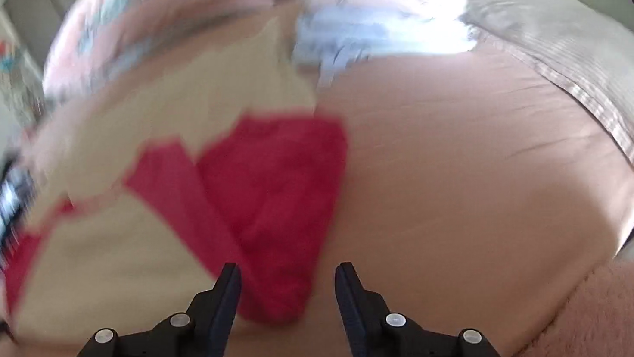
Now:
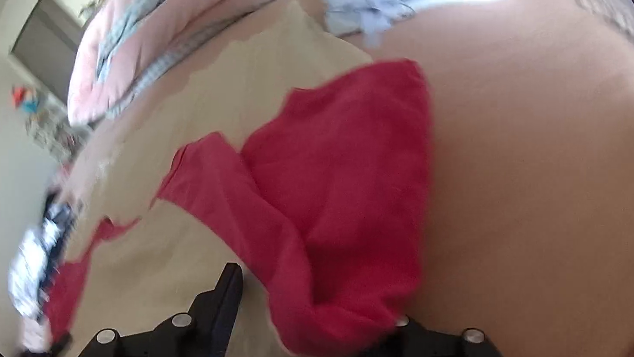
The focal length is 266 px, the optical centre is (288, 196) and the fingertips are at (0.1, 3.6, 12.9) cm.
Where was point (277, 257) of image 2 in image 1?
[219, 254]
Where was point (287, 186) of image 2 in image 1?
[230, 198]
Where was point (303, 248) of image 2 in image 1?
[239, 250]
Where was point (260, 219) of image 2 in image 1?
[208, 221]
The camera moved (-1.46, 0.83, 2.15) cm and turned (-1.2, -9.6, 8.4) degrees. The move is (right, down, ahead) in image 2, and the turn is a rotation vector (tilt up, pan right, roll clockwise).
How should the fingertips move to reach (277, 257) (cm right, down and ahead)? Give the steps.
Match in image 1: (219, 254)
Lens distortion: too large to triangulate
Depth by eye ≈ 11.7 cm
Right of the camera = (x − centre x) × depth ÷ focal length = (277 − 288) × 11.7 ÷ 266 = -0.5 cm
Down from the camera = (y − centre y) × depth ÷ focal length = (257 − 196) × 11.7 ÷ 266 = 2.7 cm
Offset = (right, down, depth) − fingertips = (-0.5, 2.7, 11.7) − (0.1, 3.6, 12.9) = (-0.6, -0.9, -1.2) cm
Between the fingers? maybe
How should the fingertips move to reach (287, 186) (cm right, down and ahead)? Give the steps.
Match in image 1: (230, 198)
Lens distortion: too large to triangulate
Depth by eye ≈ 14.3 cm
Right of the camera = (x − centre x) × depth ÷ focal length = (287 − 288) × 14.3 ÷ 266 = -0.1 cm
Down from the camera = (y − centre y) × depth ÷ focal length = (186 − 196) × 14.3 ÷ 266 = -0.5 cm
Offset = (right, down, depth) − fingertips = (-0.1, -0.5, 14.3) − (0.1, 3.6, 12.9) = (-0.2, -4.1, 1.4) cm
Between the fingers? no
